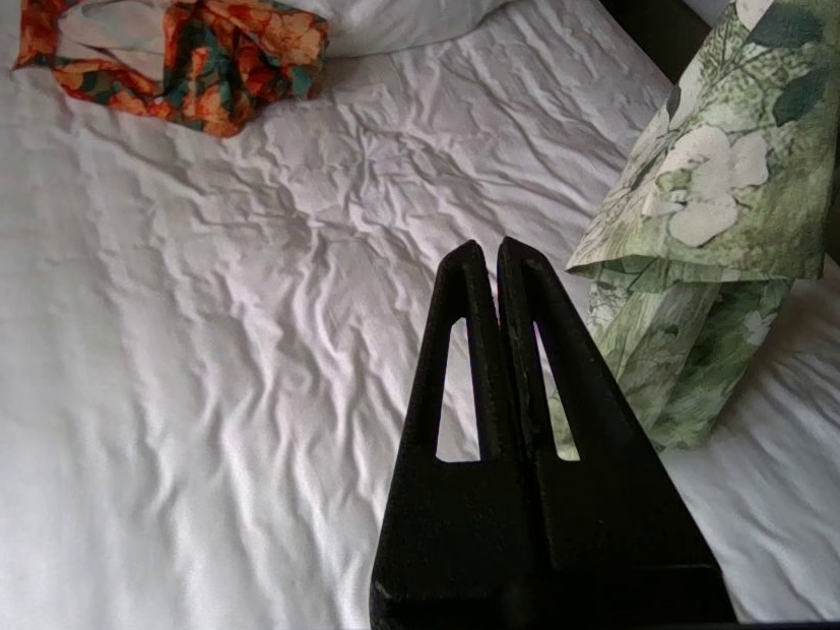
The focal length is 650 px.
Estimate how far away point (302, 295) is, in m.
0.81
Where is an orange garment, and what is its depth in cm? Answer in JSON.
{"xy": [188, 49], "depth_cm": 90.7}
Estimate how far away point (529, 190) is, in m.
0.94
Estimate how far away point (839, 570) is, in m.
0.68
